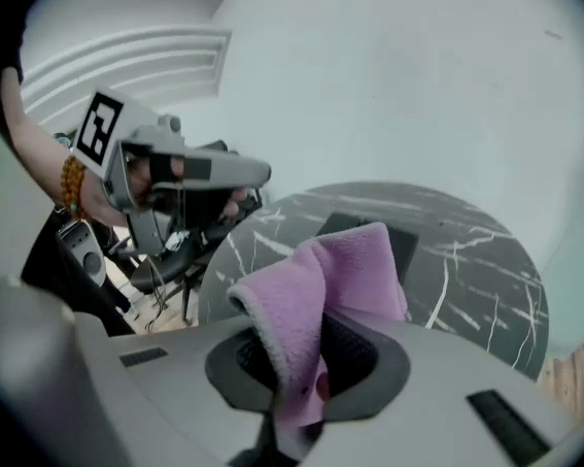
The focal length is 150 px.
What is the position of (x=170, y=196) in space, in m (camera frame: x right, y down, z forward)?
(-0.118, -0.035, 0.131)

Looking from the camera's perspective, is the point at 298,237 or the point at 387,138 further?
the point at 387,138

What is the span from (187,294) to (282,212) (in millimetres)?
1162

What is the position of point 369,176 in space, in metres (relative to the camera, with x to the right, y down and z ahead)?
(0.370, -0.276, 0.670)

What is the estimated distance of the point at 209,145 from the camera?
1325 mm

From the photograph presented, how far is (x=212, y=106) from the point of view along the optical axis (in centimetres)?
125.7

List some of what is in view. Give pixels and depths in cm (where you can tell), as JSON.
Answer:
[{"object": "phone", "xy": [404, 243], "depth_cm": 14.6}, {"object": "cloth", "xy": [321, 292]}]

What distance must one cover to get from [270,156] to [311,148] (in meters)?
0.433

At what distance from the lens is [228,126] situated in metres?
1.414

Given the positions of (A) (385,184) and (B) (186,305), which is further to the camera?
(B) (186,305)

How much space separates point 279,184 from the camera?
1.210 metres

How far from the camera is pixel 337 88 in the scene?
1.830 ft

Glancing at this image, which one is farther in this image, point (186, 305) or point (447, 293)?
point (186, 305)

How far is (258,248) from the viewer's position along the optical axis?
1.199 ft

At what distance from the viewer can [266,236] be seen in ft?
1.333

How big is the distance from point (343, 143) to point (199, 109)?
150.6 cm

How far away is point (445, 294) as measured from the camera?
0.162 metres

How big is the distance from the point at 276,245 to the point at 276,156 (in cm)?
95.9
